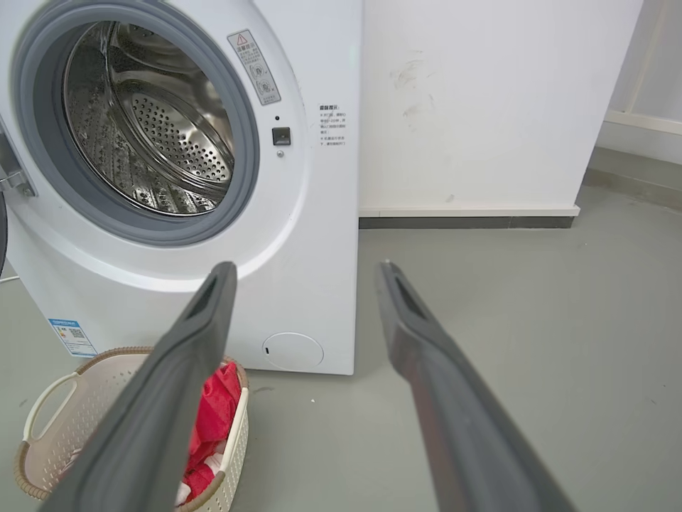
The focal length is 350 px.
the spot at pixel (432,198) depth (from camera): 113.1cm
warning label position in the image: (253,67)
